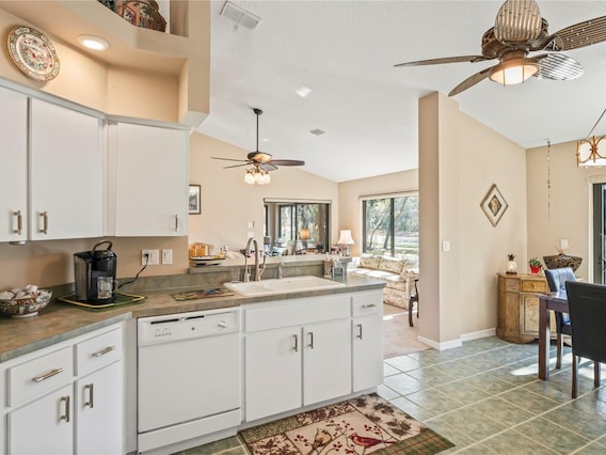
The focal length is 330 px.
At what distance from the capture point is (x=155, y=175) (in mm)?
2274

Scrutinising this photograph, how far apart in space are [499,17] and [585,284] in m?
2.19

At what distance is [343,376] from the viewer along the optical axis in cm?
259

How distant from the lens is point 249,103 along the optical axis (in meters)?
5.11

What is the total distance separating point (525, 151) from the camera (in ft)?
15.6

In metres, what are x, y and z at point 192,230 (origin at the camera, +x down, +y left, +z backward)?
(0.06, 2.41, -7.24)

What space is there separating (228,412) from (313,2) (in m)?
3.08

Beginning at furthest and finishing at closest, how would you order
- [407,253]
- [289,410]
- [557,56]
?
1. [407,253]
2. [289,410]
3. [557,56]

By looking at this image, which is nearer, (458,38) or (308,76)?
(458,38)

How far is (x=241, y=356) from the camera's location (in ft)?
7.29

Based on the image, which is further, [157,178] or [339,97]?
[339,97]

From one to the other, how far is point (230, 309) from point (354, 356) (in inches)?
43.7

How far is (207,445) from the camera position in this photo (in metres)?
2.15

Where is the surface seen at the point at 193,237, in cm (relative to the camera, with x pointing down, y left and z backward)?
(22, 239, -725)

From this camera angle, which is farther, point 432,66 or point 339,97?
point 339,97

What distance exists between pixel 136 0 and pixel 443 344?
4.28 m

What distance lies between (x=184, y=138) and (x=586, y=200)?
4705 millimetres

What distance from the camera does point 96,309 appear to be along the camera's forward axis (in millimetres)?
1920

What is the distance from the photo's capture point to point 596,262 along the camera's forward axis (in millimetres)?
4117

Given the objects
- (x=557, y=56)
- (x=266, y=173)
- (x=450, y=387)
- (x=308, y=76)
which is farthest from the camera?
(x=266, y=173)

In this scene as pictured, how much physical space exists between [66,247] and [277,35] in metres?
2.54

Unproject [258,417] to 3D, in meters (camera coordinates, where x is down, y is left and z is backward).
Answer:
(1.31, 0.31, -2.29)

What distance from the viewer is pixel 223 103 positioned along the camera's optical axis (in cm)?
534
